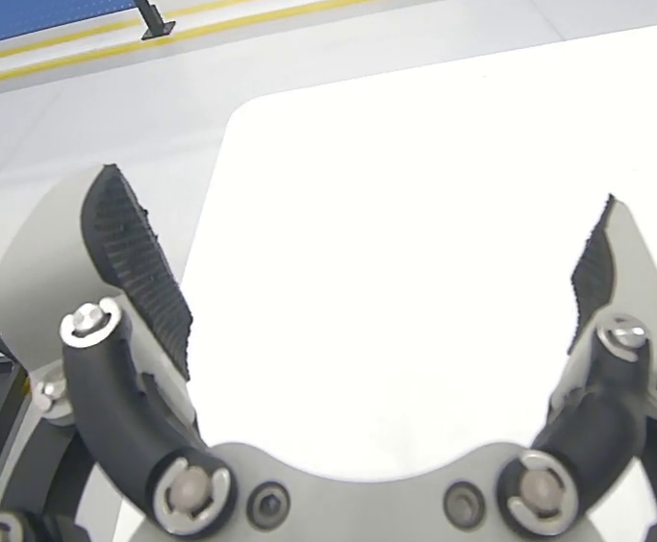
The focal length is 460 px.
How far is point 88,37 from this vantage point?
2.253 metres

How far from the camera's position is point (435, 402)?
21.6 cm

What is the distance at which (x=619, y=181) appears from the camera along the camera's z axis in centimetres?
25.6

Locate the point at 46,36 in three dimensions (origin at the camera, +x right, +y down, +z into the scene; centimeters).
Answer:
(-146.0, -119.2, 229.6)

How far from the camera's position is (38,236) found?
0.098 m

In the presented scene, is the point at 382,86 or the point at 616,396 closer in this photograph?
the point at 616,396

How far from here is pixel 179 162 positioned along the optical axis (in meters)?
1.504

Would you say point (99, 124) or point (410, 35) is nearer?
point (410, 35)

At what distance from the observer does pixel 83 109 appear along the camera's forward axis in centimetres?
187.2

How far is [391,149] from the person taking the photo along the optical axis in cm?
32.3

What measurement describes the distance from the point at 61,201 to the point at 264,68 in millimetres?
1801

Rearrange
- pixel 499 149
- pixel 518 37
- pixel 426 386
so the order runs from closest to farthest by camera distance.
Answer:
pixel 426 386 < pixel 499 149 < pixel 518 37

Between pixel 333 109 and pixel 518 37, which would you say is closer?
pixel 333 109

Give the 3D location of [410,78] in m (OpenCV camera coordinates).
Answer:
(0.069, -0.165, 0.372)

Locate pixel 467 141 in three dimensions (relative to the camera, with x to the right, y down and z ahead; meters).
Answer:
(0.097, -0.090, 0.309)

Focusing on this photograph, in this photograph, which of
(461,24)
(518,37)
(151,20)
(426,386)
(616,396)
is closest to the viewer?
(616,396)

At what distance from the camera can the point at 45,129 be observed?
185.3cm

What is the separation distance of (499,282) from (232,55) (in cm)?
190.3

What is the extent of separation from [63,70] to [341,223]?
2430mm

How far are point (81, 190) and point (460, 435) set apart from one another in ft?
0.569

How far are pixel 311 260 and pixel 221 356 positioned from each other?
0.232ft

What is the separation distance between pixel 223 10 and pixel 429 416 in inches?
92.26

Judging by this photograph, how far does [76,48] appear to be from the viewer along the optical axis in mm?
2221
